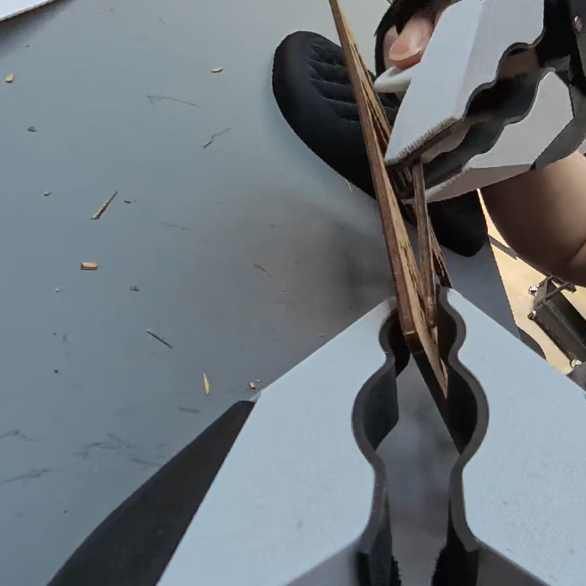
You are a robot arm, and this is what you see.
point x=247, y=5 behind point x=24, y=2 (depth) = 0.14 metres.
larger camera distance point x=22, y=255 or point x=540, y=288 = Point x=540, y=288.
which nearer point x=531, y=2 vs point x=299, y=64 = Point x=531, y=2.
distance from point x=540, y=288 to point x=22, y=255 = 2.55 metres.
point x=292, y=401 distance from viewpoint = 0.10 metres.
